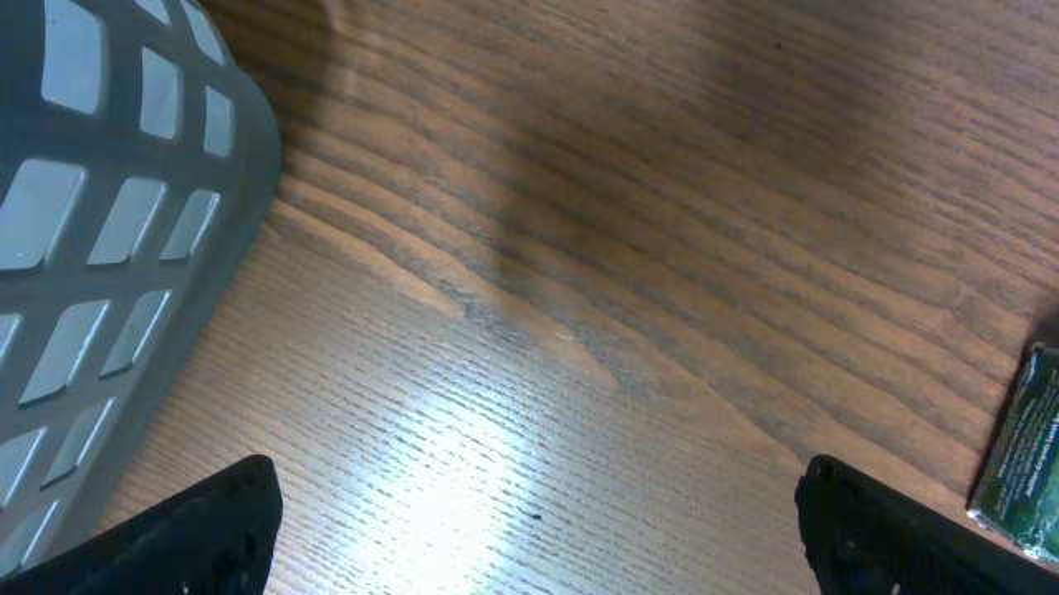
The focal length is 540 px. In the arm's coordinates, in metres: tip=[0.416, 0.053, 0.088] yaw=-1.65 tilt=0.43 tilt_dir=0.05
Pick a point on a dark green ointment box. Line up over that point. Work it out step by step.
Dark green ointment box: at (1013, 509)
Going straight down, the gripper lands at: (549, 383)
Error right in the image ≈ 0.151 m
Error up in the image ≈ -0.035 m
Image right, in the arm's axes = (cos(yaw), sin(yaw)) = (cos(-1.65), sin(-1.65)) = (-0.079, -0.997)
Image up, in the arm's axes = (-sin(yaw), cos(yaw)) = (0.997, -0.079)
Move = error right × image right + error up × image up = 0.151 × (-0.079, -0.997) + (-0.035) × (0.997, -0.079) = (-0.047, -0.148) m
Target = tip + move = (0.416, 0.053) + (-0.047, -0.148) = (0.369, -0.095) m
Distance to move = √((-0.047)² + (-0.148)²) = 0.155 m
Already lined up (within 0.02 m)? 0.155 ≥ 0.02, so no
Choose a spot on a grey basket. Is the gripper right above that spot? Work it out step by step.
Grey basket: at (141, 134)
Going straight down, the gripper lands at: (549, 383)
Error right in the image ≈ -0.090 m
Error up in the image ≈ 0.070 m
Image right, in the arm's axes = (cos(yaw), sin(yaw)) = (cos(-1.65), sin(-1.65)) = (-0.079, -0.997)
Image up, in the arm's axes = (-sin(yaw), cos(yaw)) = (0.997, -0.079)
Move = error right × image right + error up × image up = -0.090 × (-0.079, -0.997) + 0.070 × (0.997, -0.079) = (0.077, 0.084) m
Target = tip + move = (0.416, 0.053) + (0.077, 0.084) = (0.493, 0.137) m
Distance to move = √(0.077² + 0.084²) = 0.114 m
Lined up (within 0.02 m)? 0.114 ≥ 0.02, so no
